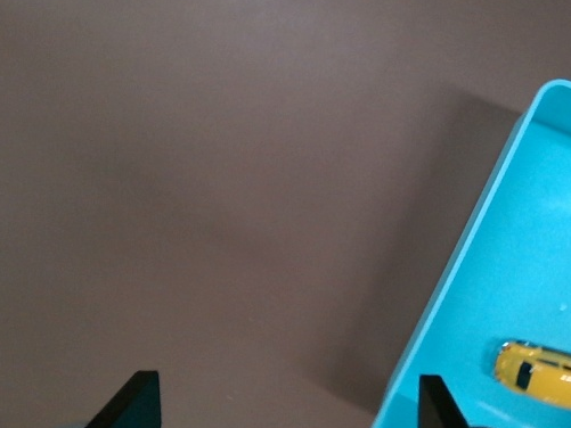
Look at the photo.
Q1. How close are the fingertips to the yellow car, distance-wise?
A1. Approx. 322 millimeters

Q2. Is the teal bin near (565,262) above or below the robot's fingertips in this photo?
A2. Above

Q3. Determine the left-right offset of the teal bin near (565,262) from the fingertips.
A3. Right by 240 millimeters

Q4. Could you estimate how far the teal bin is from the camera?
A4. Approx. 407 millimeters

